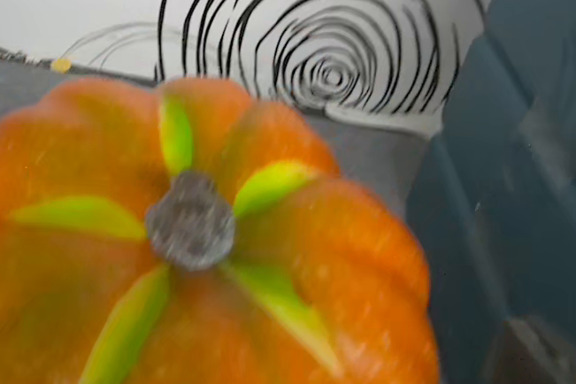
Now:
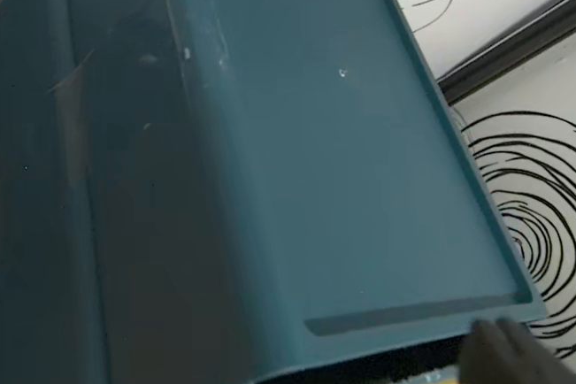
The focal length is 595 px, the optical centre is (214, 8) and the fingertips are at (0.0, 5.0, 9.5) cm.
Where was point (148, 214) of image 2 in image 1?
out of view
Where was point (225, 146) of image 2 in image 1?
out of view
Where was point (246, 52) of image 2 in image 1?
out of view
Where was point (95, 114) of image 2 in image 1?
[565, 128]
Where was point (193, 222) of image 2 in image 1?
out of view
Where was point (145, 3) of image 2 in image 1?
out of view
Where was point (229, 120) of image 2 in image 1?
out of view
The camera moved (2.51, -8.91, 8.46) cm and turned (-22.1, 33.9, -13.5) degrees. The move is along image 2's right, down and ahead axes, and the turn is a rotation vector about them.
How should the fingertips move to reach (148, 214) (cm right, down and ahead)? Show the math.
In image 1: out of view, so can't triangulate
Depth by eye ≈ 18.7 cm
Right of the camera ≈ -2.1 cm
Down from the camera ≈ 6.1 cm
Offset = (right, down, depth) - fingertips = (-2.1, 6.1, 18.7) - (0.0, 5.0, 9.5) = (-2.1, 1.1, 9.2) cm
If I closed now, would that point be between the fingertips? no
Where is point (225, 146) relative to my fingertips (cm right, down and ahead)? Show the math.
In image 1: out of view, so can't triangulate
Depth by eye ≈ 17.6 cm
Right of the camera ≈ 0.3 cm
Down from the camera ≈ 3.8 cm
Offset = (right, down, depth) - fingertips = (0.3, 3.8, 17.6) - (0.0, 5.0, 9.5) = (0.3, -1.2, 8.1) cm
If I closed now, would that point be between the fingertips? no
